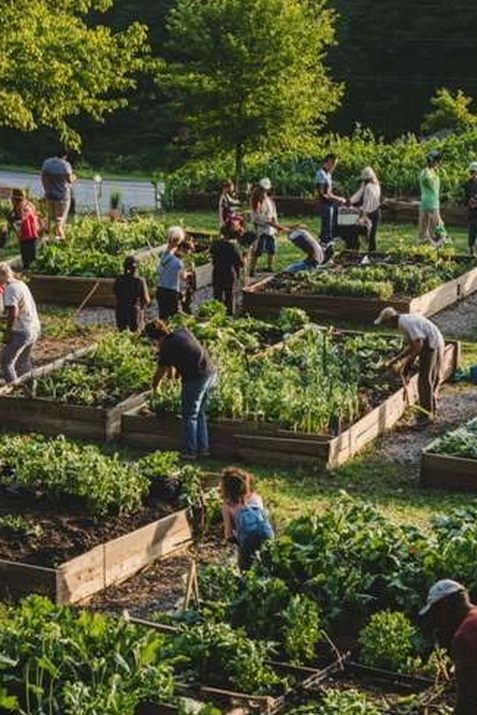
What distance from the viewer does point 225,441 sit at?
15410mm

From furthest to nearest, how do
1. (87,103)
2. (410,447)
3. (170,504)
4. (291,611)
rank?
(87,103)
(410,447)
(170,504)
(291,611)

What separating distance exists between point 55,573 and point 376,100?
54.9m

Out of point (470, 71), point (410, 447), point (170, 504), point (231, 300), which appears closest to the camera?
point (170, 504)

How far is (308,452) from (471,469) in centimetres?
154

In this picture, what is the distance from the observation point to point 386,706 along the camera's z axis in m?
9.08

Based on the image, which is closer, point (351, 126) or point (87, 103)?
point (87, 103)

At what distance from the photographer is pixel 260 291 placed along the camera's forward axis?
21232mm

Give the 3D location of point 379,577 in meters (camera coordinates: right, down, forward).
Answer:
(0.92, 1.44, 10.69)

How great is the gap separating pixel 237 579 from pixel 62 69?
46.5 ft

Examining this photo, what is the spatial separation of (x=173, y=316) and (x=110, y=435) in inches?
127

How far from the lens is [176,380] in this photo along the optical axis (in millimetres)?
16161

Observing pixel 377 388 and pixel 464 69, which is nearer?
pixel 377 388

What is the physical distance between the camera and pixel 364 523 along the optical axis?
37.8ft

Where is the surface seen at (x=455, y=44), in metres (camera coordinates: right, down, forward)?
(8.28, -11.90, 62.78)

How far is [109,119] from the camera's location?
68.2m

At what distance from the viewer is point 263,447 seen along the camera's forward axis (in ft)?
49.9

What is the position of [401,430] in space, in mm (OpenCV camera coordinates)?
(1626, 732, 16326)

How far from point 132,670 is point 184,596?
2323mm

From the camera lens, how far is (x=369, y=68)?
6505 cm

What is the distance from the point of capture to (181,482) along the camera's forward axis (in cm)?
1345

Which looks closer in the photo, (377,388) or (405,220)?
(377,388)

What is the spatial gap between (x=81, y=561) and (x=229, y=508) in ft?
4.14
